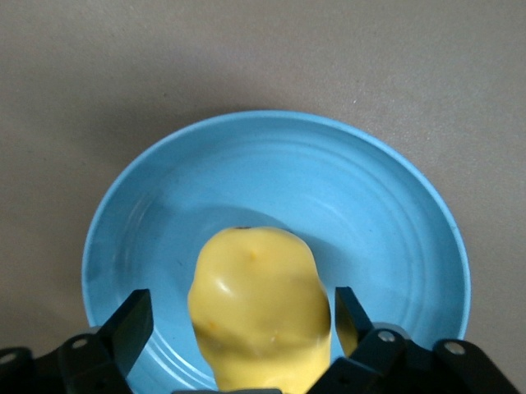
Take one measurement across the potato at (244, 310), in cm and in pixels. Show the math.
True size ≈ 6.3 cm
Edge pixels: (188, 310), (329, 310)
Apparent size = 329 - 188 = 141 px
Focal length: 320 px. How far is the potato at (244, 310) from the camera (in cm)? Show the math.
Distance from the camera = focal length · true size / apparent size = 320 · 6.3 / 141 = 14.3 cm
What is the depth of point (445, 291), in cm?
15.2
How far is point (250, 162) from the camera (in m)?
0.154
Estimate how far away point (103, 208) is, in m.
0.151
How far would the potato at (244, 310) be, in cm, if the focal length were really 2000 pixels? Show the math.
Distance from the camera = focal length · true size / apparent size = 2000 · 6.3 / 141 = 89.4 cm
